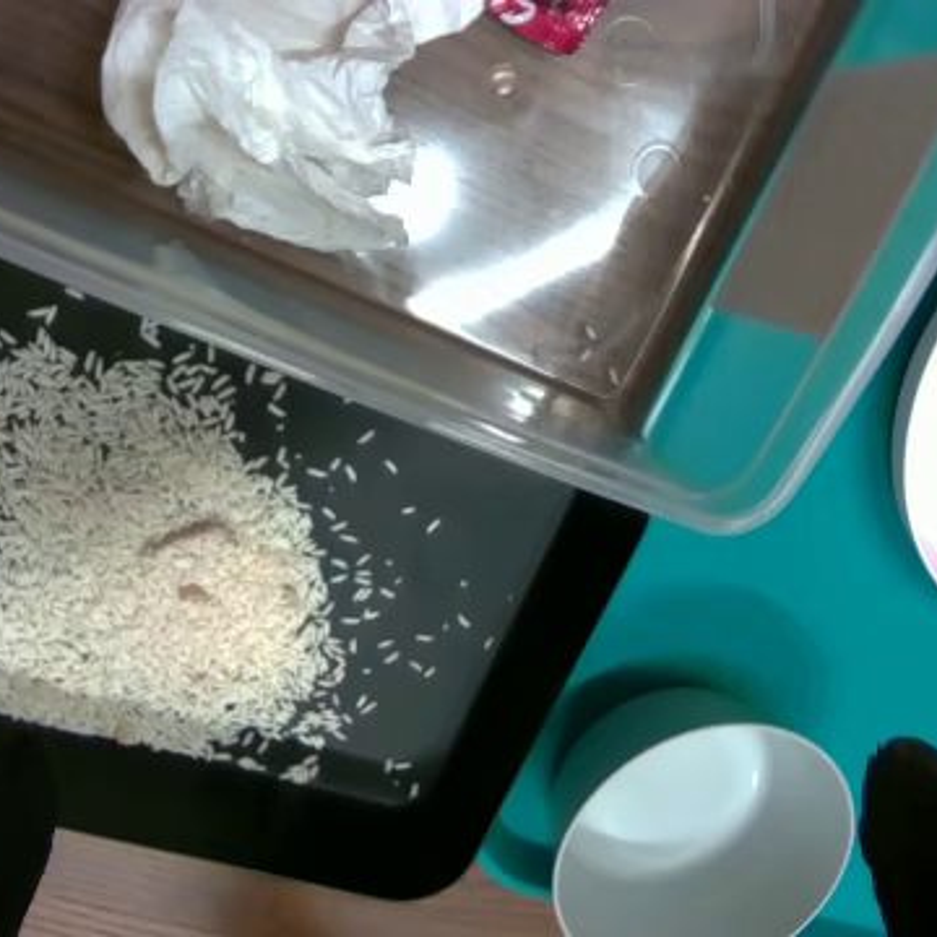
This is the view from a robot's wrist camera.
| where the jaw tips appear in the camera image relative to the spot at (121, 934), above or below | Above. |
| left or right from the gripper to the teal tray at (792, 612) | Right. |
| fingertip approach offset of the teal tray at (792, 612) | 21.5 cm. |
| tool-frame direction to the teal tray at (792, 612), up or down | Down. |
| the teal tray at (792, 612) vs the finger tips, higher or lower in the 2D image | Higher. |
